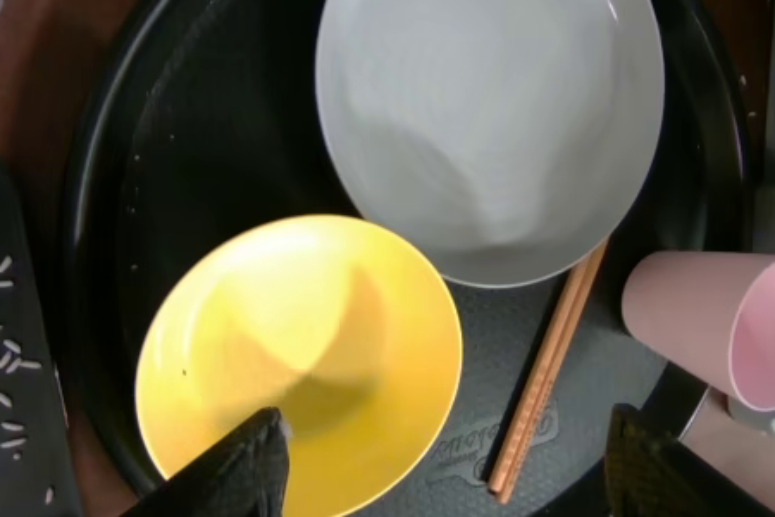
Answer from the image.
Where would you grab the pink cup @ (727, 309), its right or left side, to pull it out toward the nearest side edge of the image?
Answer:
right
Would a gripper starting at the right edge of the image have more or less risk of hitting the pink cup @ (727, 309) than one at the left edge?
Answer:
more
Starting from the middle of the photo, should the arm slide left or right to touch the large round black tray @ (198, 162)?
Answer:
left
